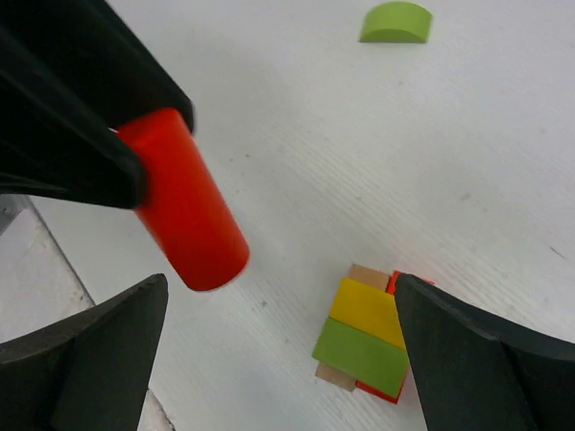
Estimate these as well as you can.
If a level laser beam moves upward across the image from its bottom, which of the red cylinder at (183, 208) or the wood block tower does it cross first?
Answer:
the wood block tower
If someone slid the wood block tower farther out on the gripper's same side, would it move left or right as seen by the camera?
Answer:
right
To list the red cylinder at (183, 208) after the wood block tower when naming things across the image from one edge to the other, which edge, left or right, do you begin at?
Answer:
right
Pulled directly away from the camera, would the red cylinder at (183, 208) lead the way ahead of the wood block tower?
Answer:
no
